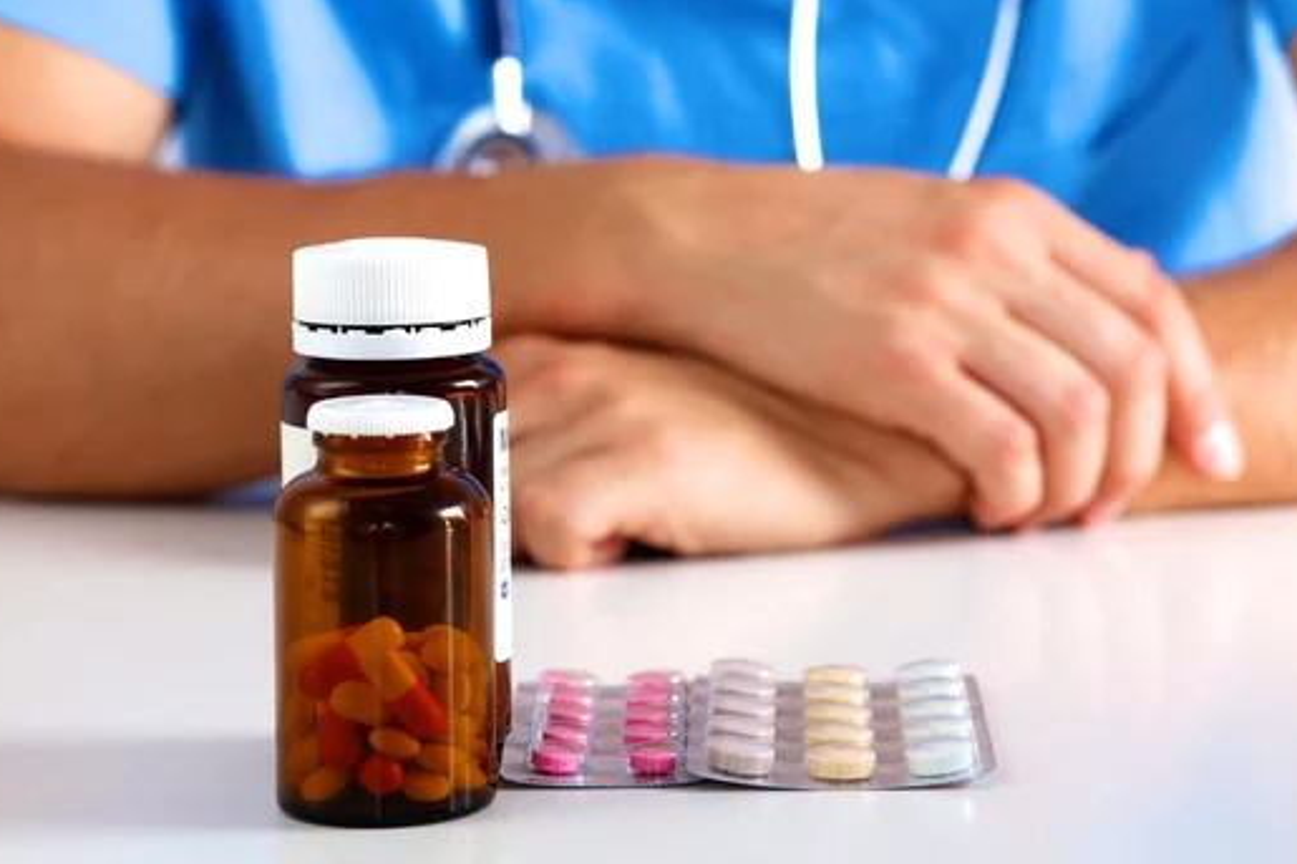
1. Which one is less deep in the scene, the stethoscope chest piece or the white bottle cap located at x=391, y=301?
Looking at the stethoscope chest piece and the white bottle cap located at x=391, y=301, the camera sits closer to the white bottle cap.
2. Figure out the length of the white bottle cap located at x=391, y=301. Measure in m.
In the real world, the longest dimension of the white bottle cap located at x=391, y=301 is about 0.042 m.
3. So how long's the stethoscope chest piece, in m?
Along its longest axis, the stethoscope chest piece measures 0.044 m.
